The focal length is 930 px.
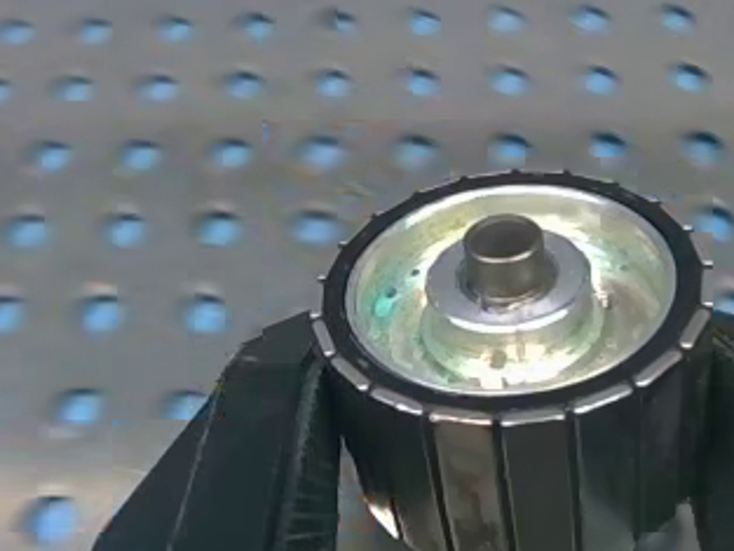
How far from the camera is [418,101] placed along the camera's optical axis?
0.561 ft

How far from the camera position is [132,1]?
0.19 m

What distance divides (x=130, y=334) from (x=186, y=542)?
0.09 m

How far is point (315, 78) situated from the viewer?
17.5 cm

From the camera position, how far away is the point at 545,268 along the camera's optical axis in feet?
0.28

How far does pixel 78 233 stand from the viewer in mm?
158

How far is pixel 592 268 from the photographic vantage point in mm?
88

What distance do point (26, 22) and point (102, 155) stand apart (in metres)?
0.04

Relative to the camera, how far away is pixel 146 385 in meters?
0.14

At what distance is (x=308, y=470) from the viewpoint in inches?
2.98

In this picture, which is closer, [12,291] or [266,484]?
[266,484]

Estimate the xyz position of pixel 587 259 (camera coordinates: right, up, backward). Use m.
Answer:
(0.022, 0.002, -0.094)

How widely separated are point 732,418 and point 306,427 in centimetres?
3.8

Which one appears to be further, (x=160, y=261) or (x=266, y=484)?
(x=160, y=261)

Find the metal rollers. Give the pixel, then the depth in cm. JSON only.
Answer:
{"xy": [505, 336], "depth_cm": 8.4}

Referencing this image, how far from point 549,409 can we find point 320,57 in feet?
0.38

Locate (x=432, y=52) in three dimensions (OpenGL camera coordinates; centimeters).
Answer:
(1.3, 4.3, -17.8)

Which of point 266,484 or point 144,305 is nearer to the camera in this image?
point 266,484
